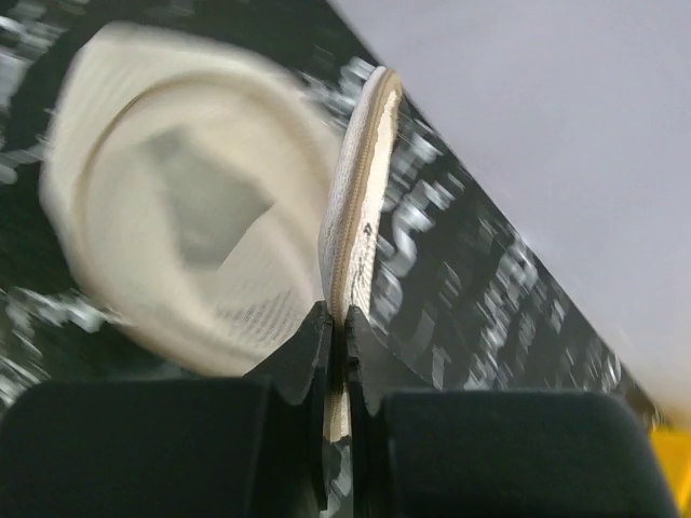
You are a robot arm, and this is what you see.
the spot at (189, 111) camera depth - 273 millimeters
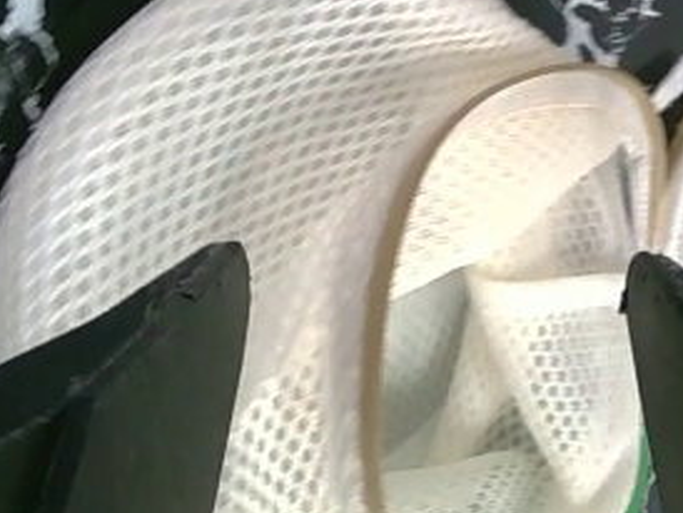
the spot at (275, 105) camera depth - 203 millimeters
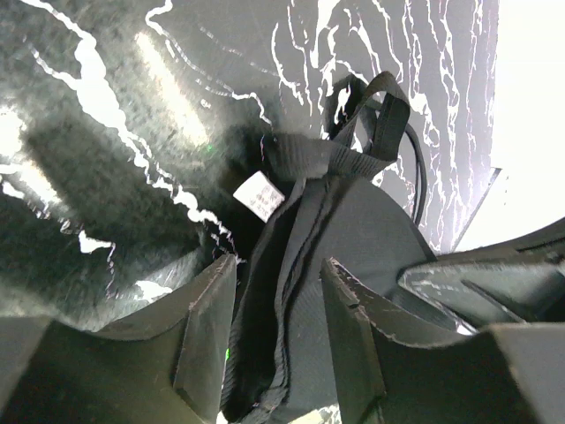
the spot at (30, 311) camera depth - 116 millimeters
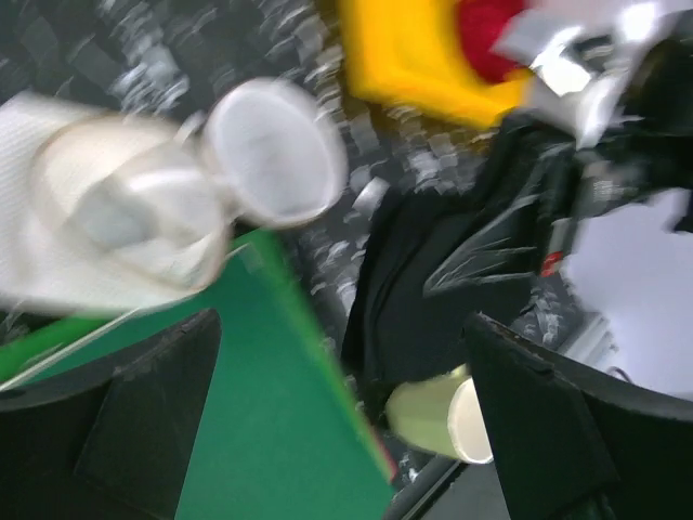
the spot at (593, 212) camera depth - 283 millimeters
